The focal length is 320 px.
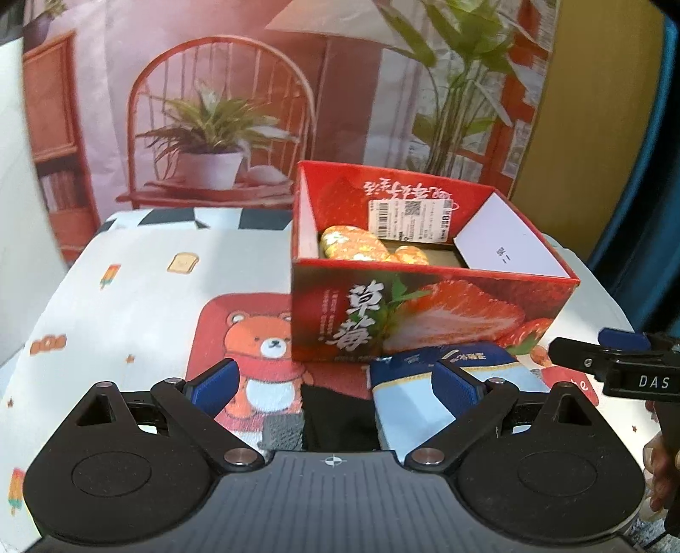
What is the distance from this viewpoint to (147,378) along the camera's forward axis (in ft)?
0.86

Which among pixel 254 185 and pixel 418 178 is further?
pixel 254 185

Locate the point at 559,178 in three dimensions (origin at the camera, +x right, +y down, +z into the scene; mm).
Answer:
(549, -251, 587)

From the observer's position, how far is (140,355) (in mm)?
280

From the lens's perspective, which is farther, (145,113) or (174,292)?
(145,113)

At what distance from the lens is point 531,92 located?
49.5 centimetres

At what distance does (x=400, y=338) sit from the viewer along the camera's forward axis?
0.29m

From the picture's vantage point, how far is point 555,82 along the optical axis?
0.46 metres

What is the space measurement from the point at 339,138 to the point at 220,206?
0.988 ft

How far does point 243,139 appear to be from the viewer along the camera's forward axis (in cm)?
56.7

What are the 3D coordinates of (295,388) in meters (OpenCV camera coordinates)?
(-0.036, 0.099, 0.282)

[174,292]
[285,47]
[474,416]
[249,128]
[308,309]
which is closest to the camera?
[474,416]

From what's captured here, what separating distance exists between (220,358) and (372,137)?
508mm

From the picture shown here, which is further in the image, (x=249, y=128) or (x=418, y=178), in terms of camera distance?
(x=249, y=128)

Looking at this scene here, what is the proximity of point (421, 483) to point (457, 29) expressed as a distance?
0.68 meters

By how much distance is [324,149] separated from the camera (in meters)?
0.60

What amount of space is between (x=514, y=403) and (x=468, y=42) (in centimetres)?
65.7

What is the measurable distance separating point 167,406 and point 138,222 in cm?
52.3

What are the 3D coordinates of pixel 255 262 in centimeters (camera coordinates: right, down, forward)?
(-10.7, -2.7, 42.0)

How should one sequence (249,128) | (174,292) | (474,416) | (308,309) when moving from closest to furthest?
(474,416)
(308,309)
(174,292)
(249,128)

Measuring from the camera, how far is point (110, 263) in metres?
0.39

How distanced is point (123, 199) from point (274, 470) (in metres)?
0.77

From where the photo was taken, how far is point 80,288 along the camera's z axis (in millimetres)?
338
